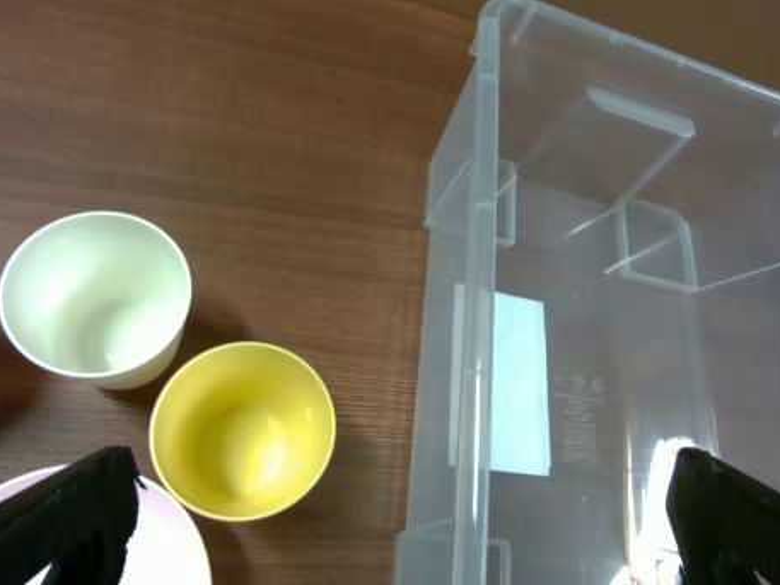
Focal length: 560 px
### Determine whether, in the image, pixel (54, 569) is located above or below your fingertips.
Below.

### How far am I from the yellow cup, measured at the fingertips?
23.4 cm.

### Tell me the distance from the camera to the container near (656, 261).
45.6 cm.

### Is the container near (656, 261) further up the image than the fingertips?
Yes.

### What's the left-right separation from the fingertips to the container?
Right: 20.5 cm.

